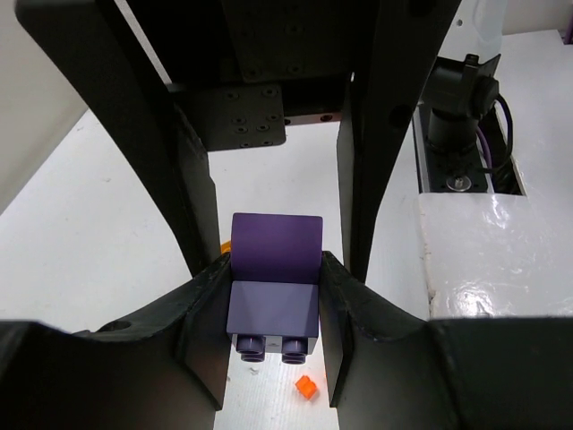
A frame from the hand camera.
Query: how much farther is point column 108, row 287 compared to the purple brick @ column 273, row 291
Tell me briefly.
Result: Close to 34.5 cm.
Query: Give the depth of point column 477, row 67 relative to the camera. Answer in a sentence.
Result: That's 37.7 cm.
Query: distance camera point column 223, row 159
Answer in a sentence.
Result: It's roughly 59.6 cm from the lens.
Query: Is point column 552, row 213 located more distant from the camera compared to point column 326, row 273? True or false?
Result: True
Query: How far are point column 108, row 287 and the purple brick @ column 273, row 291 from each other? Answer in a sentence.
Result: That's roughly 42.5 cm.
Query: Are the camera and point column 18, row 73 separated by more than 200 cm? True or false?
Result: False
